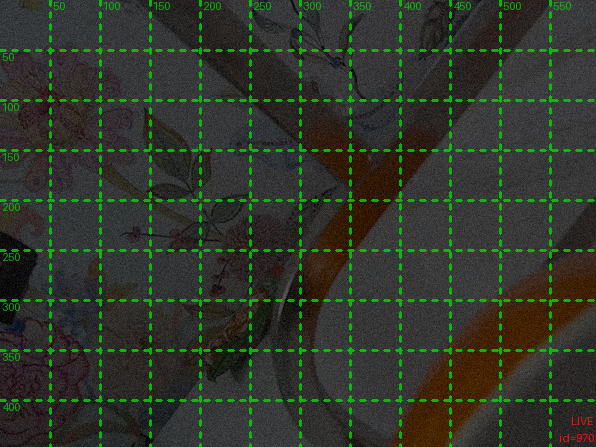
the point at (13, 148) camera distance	60.1 cm
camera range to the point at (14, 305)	24.5 cm
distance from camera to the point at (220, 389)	55.3 cm
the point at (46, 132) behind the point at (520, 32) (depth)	47.3 cm
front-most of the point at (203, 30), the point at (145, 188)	the point at (203, 30)
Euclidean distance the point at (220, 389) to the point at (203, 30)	48.8 cm
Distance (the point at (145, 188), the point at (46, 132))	10.8 cm
